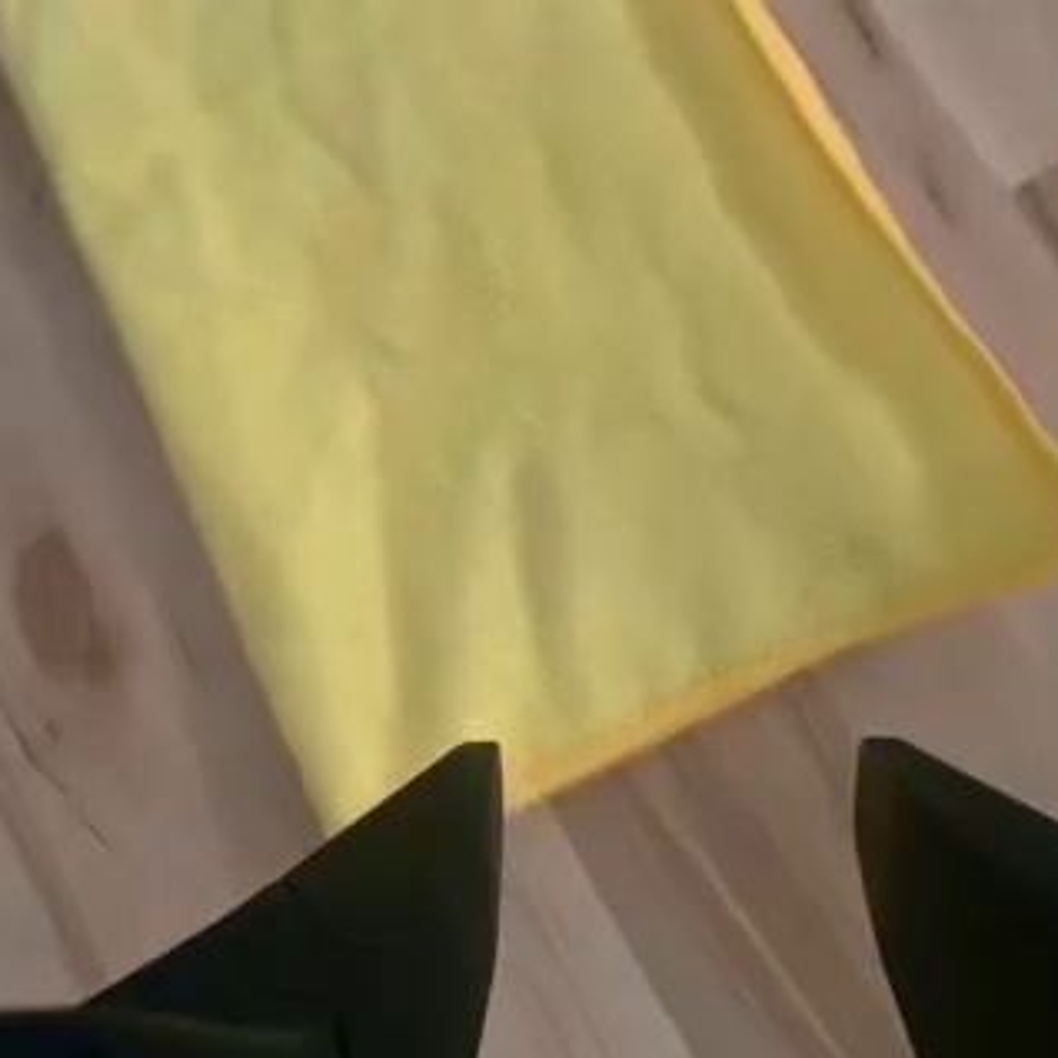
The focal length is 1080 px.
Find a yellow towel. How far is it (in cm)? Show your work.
Position in the image: (603, 437)
Opposite edges: (163, 440), (850, 150)
Size in the image = √((850 − 163)² + (440 − 150)²) = 746 px
Physical size ≈ 14.3 cm
Depth = focal length × physical size / size in the image = 1080 × 14.3 / 746 = 20.7 cm
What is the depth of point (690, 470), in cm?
20.1
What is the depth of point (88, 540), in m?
0.21
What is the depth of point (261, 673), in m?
0.20
